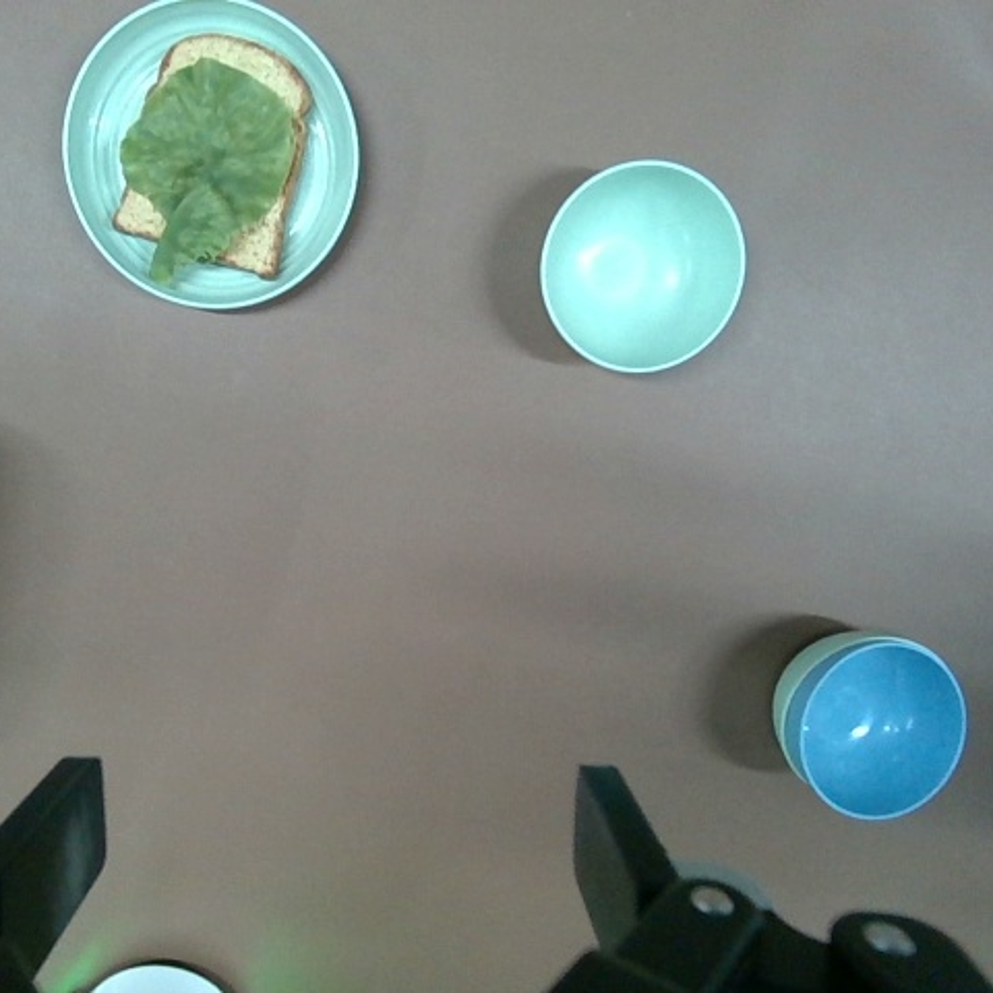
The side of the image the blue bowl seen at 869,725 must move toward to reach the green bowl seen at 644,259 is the left.
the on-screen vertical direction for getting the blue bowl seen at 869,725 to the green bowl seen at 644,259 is up
